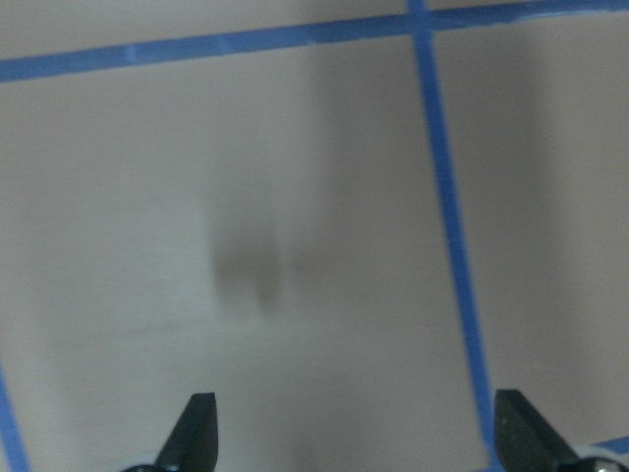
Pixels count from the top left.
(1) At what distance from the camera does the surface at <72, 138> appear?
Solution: ~8.6 inches
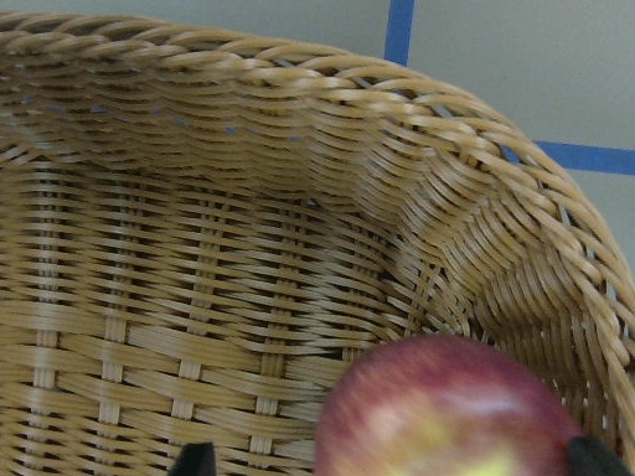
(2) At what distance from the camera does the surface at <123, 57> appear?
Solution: ~7.3 inches
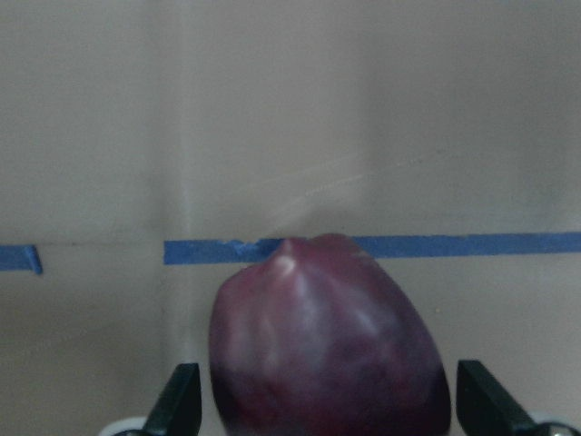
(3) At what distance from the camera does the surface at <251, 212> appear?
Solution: ~6.9 inches
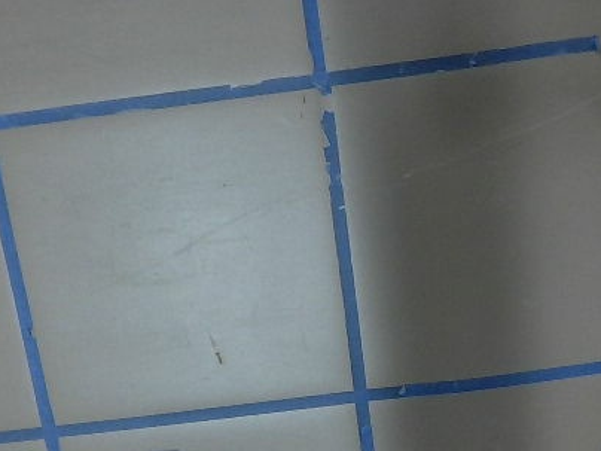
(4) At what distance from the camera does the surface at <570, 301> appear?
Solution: ~19.7 inches
